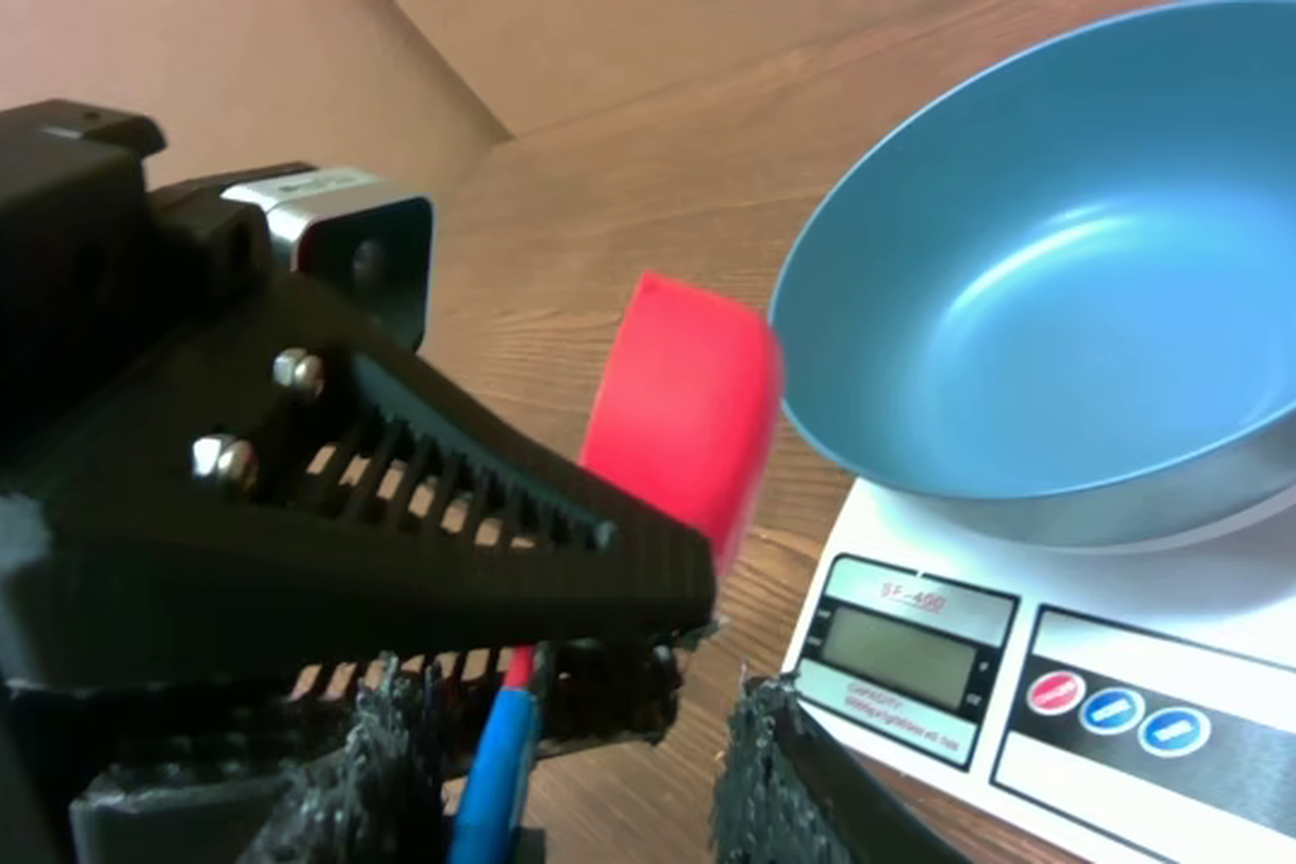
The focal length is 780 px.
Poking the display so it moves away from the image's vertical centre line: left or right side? left
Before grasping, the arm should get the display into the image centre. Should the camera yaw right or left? right
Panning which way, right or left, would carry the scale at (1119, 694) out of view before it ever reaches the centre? left
